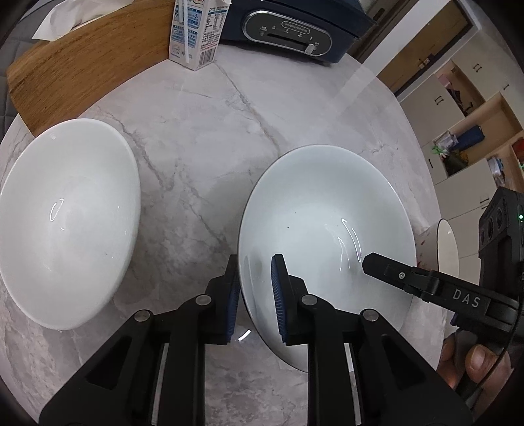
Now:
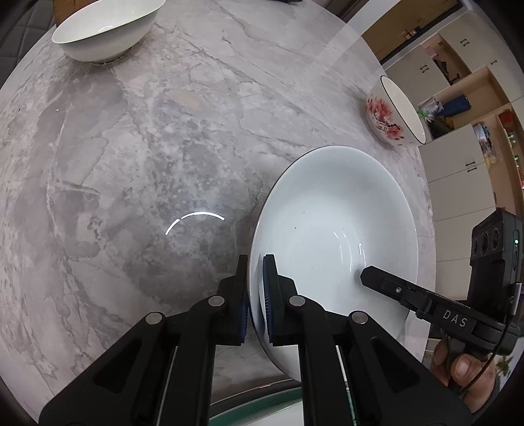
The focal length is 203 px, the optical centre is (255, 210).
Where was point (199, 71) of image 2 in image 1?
hidden
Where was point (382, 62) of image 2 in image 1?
[397, 95]
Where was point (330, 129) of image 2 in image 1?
hidden
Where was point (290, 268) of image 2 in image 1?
out of view
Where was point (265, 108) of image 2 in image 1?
hidden
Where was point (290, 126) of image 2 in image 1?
hidden
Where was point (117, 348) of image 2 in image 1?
on the gripper
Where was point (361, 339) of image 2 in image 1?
on the gripper
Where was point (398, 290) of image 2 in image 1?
moved
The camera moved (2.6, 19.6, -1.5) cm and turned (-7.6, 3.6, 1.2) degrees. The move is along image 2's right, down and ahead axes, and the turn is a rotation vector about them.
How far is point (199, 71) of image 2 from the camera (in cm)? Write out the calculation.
In image 1: hidden, so can't triangulate
Estimated depth ≈ 16.3 cm
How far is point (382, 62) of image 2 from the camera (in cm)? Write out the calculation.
In image 1: (397, 95)
Lens distortion: too large to triangulate
Estimated depth ≈ 206.4 cm
